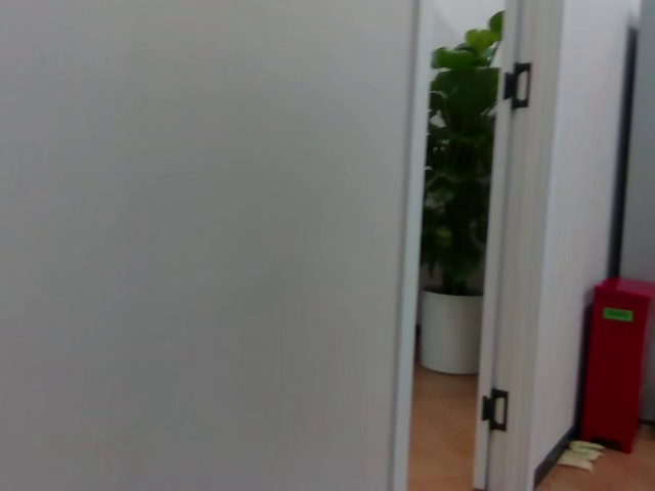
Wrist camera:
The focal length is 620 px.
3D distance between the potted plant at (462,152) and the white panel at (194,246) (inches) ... 81.9
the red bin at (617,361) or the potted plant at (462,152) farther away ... potted plant
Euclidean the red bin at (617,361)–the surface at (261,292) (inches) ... 70.9
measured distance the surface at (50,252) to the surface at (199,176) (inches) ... 6.8
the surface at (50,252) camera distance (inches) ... 20.6
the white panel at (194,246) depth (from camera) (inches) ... 25.5
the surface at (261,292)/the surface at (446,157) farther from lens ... surface at (446,157)
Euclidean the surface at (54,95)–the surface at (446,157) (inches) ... 87.2
